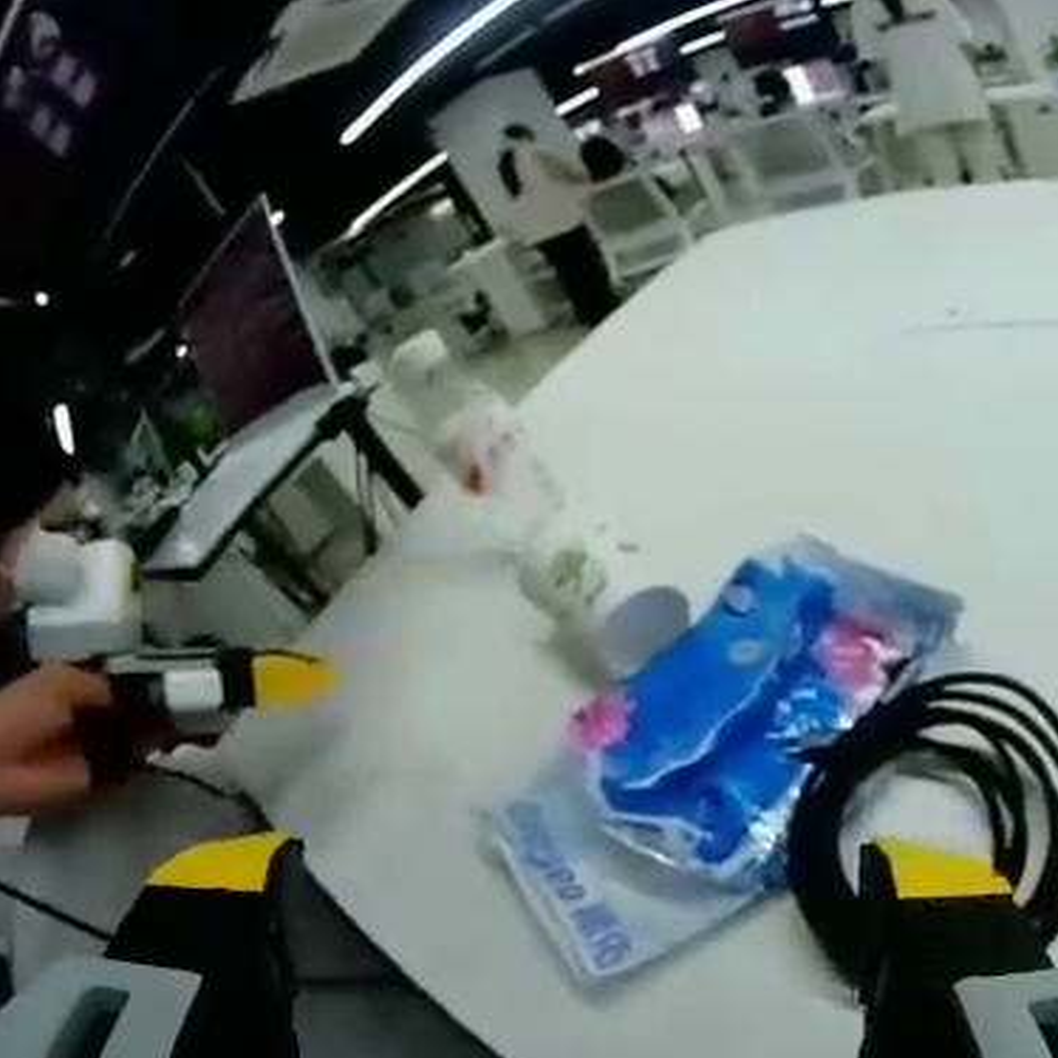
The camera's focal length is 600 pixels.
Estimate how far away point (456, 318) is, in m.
4.208
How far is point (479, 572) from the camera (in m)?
0.473
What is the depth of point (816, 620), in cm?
23.5
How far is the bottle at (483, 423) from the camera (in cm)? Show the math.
Real size ≈ 6.2 cm
Opposite edges: (439, 462), (508, 403)
Size in pixels = √((508 − 439)² + (462 − 403)²) = 91 px
Depth = focal length × real size ÷ size in pixels = 600 × 6.2 ÷ 91 = 40.9 cm
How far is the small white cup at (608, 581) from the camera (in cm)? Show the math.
Real size ≈ 5.3 cm
Opposite edges: (566, 629), (638, 549)
Size in pixels = √((638 − 566)² + (629 − 549)²) = 108 px
Depth = focal length × real size ÷ size in pixels = 600 × 5.3 ÷ 108 = 29.4 cm
